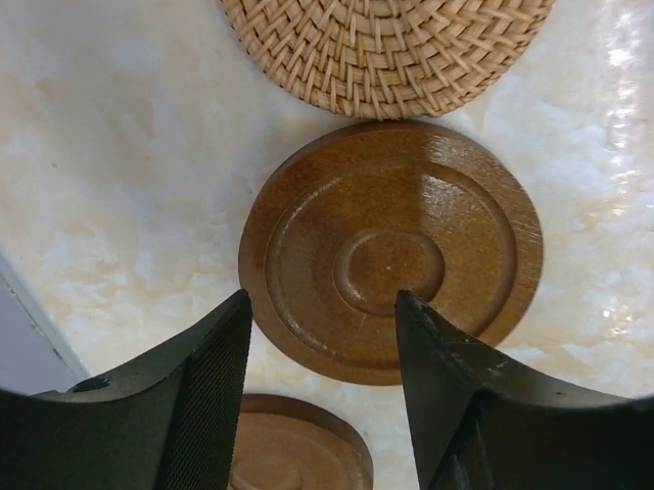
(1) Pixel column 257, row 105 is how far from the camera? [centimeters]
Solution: 14.5 centimeters.
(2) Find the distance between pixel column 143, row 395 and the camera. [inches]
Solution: 2.5 inches.
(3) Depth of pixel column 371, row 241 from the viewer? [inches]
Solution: 6.3 inches.
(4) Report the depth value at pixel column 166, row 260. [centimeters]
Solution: 17.6 centimeters.
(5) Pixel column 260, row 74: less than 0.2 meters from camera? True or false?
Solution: True.
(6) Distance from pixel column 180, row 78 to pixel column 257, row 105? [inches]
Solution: 1.0 inches.
